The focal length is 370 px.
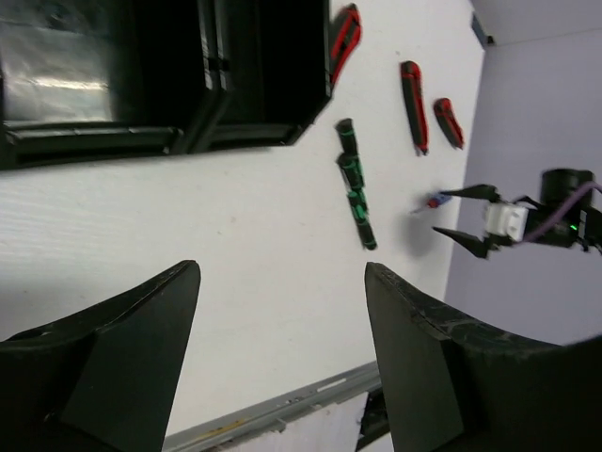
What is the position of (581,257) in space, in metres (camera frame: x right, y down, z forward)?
(0.589, 0.057, 0.747)

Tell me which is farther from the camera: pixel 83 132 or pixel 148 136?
pixel 148 136

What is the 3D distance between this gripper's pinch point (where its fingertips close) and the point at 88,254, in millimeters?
181

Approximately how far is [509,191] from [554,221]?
333 mm

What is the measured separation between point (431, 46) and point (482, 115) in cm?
35.1

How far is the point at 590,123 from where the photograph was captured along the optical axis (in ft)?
2.463

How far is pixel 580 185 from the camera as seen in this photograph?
55.1cm

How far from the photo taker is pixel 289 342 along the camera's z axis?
1.458 ft

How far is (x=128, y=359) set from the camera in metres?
0.089

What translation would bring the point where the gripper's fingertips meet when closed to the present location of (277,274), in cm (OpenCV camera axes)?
(-1.3, 3.3, 26.3)

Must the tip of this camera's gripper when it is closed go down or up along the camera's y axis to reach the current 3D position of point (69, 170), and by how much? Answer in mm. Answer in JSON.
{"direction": "up", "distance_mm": 56}

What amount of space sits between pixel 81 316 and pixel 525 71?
1016mm

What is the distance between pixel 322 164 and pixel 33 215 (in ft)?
0.981

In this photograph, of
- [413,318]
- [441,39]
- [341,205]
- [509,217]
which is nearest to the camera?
[413,318]

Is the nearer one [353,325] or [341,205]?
[341,205]

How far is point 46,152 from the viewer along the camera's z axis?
20.5cm

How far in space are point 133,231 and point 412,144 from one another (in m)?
0.483

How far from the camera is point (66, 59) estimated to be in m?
0.233

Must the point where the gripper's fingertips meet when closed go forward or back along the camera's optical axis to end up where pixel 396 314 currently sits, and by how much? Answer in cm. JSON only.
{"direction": "back", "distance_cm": 4.4}

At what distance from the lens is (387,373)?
11.6cm

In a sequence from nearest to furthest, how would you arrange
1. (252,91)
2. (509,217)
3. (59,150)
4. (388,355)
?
(388,355), (59,150), (252,91), (509,217)

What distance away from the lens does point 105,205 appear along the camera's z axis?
26.7 centimetres

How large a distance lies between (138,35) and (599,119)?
879 mm

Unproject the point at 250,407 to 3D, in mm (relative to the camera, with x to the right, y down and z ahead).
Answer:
(-48, 198, 410)

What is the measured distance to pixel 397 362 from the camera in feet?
0.343

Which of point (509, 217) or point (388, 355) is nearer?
point (388, 355)

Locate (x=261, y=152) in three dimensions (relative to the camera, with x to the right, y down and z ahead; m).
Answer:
(-0.032, -0.078, 0.371)
